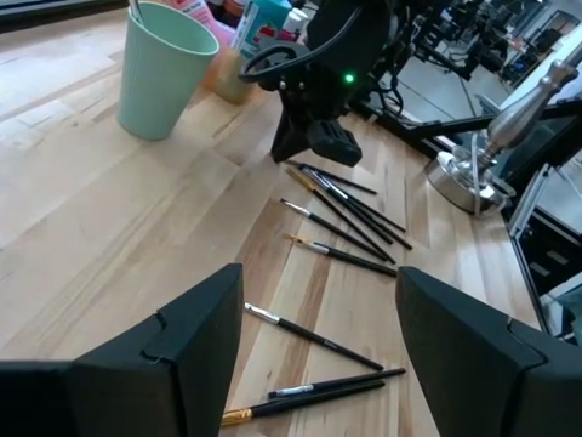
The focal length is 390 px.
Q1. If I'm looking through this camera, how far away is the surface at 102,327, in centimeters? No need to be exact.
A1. roughly 25 centimeters

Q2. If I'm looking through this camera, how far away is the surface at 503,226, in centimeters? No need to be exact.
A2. roughly 74 centimeters

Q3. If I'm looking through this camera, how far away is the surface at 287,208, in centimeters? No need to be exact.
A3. roughly 43 centimeters

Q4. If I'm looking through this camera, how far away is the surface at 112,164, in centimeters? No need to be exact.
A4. roughly 35 centimeters

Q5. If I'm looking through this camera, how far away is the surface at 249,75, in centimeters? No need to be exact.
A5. roughly 38 centimeters

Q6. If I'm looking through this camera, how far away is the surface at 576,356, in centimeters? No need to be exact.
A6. roughly 6 centimeters

